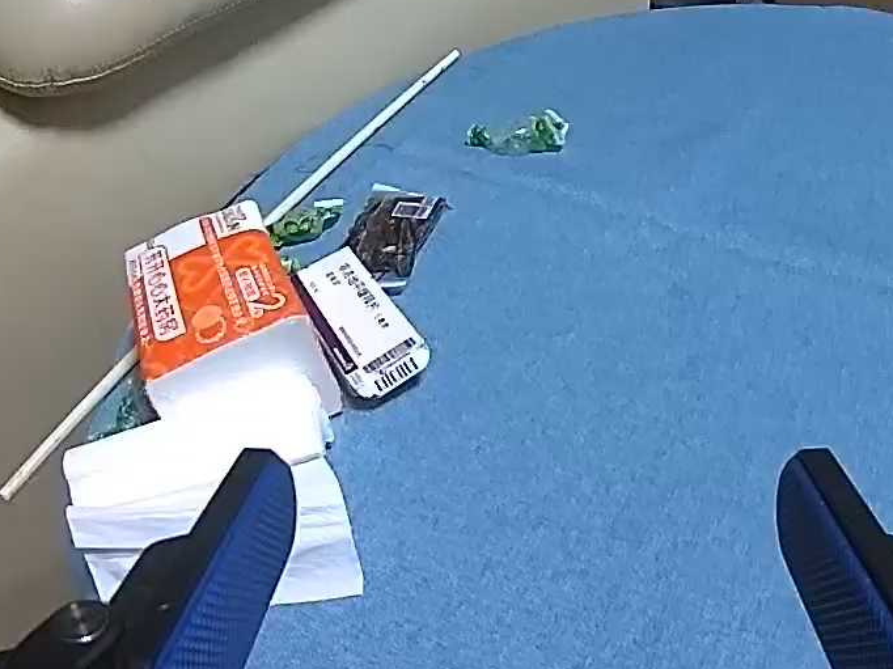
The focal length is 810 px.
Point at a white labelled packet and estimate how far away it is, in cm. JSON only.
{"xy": [365, 333], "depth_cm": 41.8}
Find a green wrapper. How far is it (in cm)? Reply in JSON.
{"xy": [520, 134], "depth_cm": 59.2}
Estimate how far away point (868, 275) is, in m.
0.436
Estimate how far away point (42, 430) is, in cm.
50.0
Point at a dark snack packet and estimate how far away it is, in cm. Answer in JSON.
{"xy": [398, 228], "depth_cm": 50.7}
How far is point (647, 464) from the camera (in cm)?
35.3
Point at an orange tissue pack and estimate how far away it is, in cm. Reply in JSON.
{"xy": [219, 304], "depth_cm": 36.0}
